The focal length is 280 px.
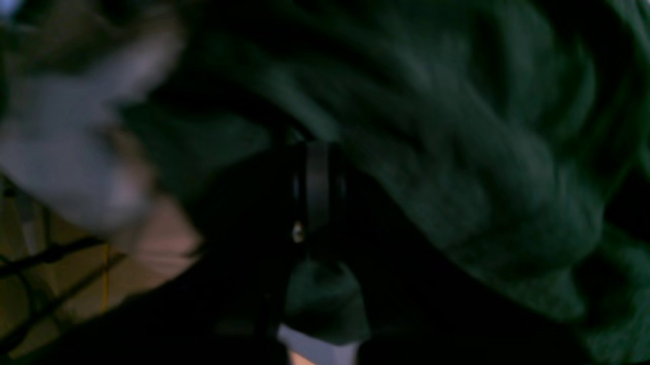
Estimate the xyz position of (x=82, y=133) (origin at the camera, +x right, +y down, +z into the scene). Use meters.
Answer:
(-0.166, -0.034, 0.187)

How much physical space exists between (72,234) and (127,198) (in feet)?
0.177

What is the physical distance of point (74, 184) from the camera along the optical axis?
18.7 centimetres

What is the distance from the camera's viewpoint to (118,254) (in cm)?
18.8

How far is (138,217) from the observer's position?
0.604ft

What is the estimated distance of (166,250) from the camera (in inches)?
7.15

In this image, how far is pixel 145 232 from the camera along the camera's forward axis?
0.603 ft

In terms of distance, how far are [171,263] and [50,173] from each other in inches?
4.16

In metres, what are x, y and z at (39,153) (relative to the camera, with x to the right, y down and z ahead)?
(-0.197, -0.020, 0.188)

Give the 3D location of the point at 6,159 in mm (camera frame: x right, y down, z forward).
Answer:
(-219, -16, 187)

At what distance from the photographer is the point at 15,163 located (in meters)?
0.187

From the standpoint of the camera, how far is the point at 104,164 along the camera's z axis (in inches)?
7.33

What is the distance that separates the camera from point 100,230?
18.5 cm

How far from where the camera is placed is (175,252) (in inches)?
7.13
